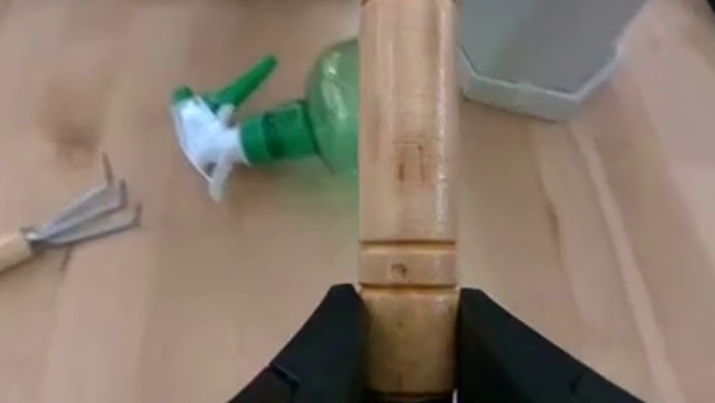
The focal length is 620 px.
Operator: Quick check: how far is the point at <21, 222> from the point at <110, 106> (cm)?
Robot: 9.9 centimetres
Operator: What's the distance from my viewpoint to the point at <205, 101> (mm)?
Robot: 395 millimetres
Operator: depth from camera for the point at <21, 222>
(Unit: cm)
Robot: 35.4 centimetres
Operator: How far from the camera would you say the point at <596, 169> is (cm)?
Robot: 40.5 centimetres
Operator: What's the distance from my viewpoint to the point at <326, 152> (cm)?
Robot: 35.4 centimetres
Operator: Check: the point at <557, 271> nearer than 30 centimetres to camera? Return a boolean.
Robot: false
